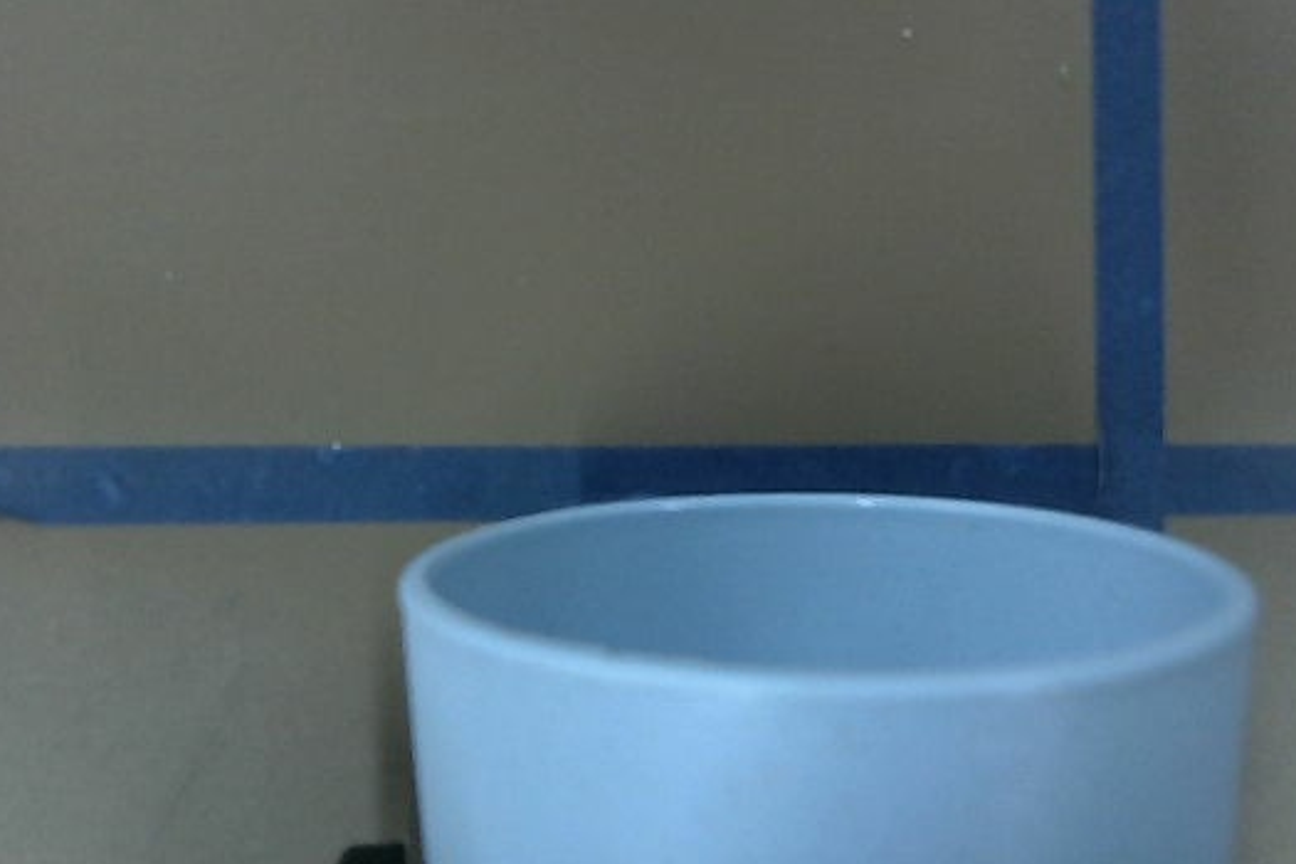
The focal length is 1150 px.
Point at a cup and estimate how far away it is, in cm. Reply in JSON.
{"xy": [788, 768], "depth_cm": 9.7}
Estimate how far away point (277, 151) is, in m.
0.149
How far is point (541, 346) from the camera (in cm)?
15.3
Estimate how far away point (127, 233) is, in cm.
14.7
